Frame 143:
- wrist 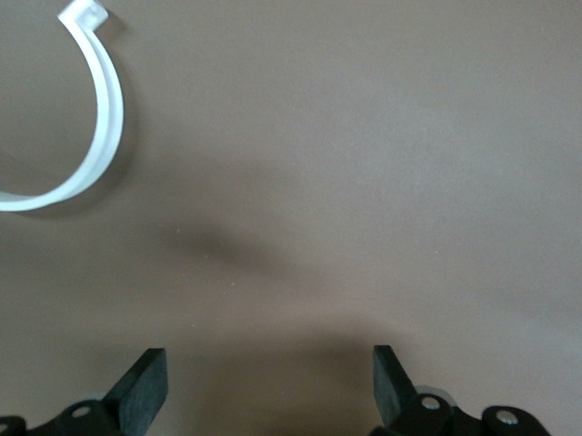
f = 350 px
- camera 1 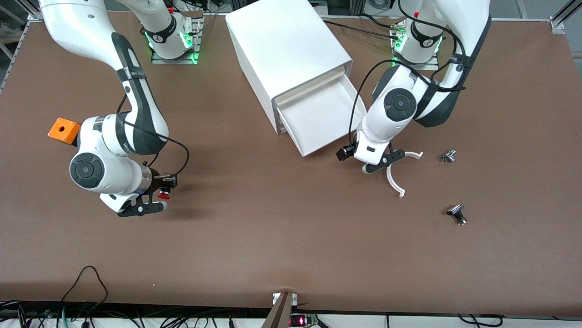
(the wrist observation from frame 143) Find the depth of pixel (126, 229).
It's 0.283 m away.

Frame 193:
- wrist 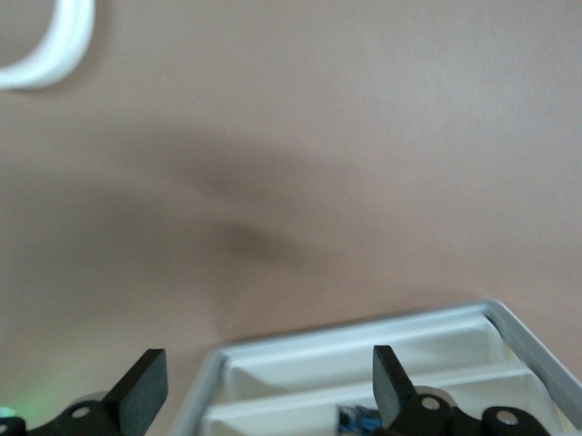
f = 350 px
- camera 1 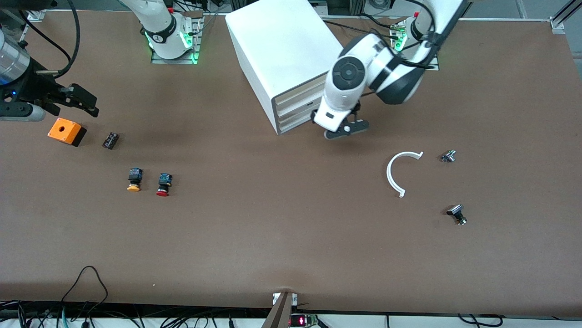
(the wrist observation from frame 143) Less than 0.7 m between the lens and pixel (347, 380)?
Yes.

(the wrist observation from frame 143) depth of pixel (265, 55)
Estimated at 0.260 m.

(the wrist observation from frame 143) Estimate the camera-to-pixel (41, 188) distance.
Roughly 0.273 m from the viewpoint.

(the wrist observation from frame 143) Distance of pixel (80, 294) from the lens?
About 0.293 m.

